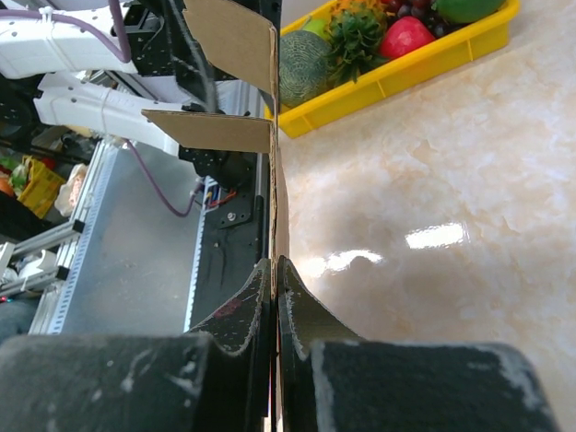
What is the depth value of the spot at pixel (188, 291)? 58 centimetres.
What is the depth value of the spot at pixel (263, 110)? 71 centimetres.
What is the depth value of the spot at pixel (433, 135)? 48 centimetres.
